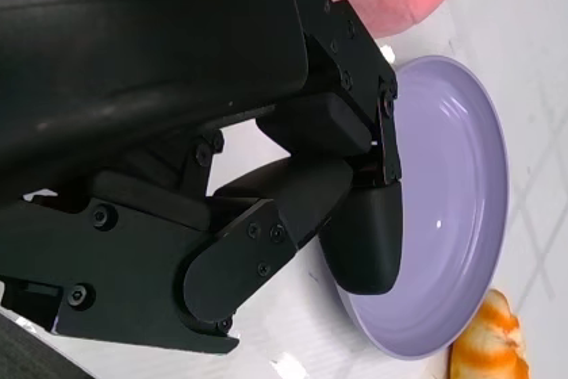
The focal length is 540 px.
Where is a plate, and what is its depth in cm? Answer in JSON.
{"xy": [453, 198], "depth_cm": 41.5}
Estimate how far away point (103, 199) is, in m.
0.084
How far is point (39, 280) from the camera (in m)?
0.077
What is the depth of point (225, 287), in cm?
10.1
